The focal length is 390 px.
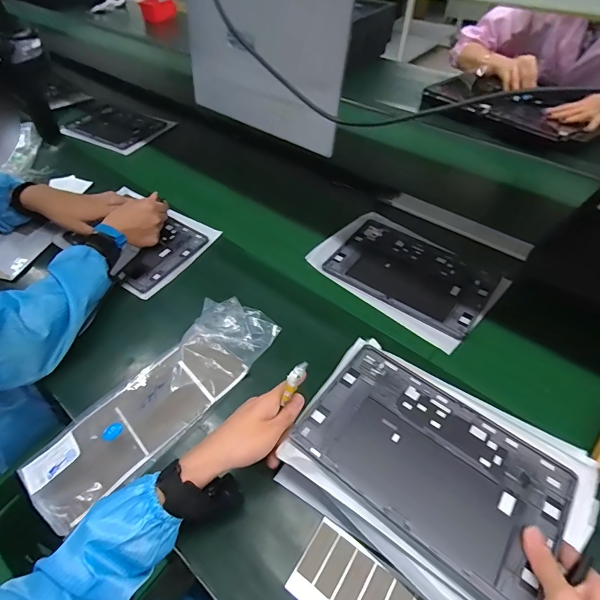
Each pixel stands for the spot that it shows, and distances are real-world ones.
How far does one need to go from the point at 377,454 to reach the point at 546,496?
169mm

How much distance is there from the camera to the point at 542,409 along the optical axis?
52.8 cm

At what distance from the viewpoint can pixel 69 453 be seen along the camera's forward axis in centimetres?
46.1

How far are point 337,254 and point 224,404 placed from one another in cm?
33.9

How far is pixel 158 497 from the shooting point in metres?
0.369

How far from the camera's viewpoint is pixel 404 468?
415 mm

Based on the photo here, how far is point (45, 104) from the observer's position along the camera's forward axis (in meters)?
0.914

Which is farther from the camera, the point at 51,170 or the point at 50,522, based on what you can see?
the point at 51,170

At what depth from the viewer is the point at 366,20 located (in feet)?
4.219

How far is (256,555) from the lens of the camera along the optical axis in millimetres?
408

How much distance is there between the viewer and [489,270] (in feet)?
2.299

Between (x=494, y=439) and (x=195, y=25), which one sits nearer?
(x=494, y=439)

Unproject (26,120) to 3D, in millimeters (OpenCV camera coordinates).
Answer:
(-658, -429, 882)

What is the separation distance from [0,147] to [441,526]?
2.883ft

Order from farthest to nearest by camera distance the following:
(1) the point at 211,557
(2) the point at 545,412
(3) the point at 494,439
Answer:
1. (2) the point at 545,412
2. (3) the point at 494,439
3. (1) the point at 211,557

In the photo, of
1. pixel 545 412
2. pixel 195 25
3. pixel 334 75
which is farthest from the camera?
pixel 195 25

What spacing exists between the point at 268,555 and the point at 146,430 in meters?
0.209

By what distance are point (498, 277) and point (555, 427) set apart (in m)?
0.267

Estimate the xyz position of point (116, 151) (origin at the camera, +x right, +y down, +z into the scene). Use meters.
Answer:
(-0.469, -0.375, 0.955)

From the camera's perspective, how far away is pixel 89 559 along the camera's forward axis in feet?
1.106

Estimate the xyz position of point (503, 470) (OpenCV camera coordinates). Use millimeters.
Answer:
(212, 180, 429)

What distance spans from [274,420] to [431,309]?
13.52 inches

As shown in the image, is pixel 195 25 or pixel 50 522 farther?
pixel 195 25
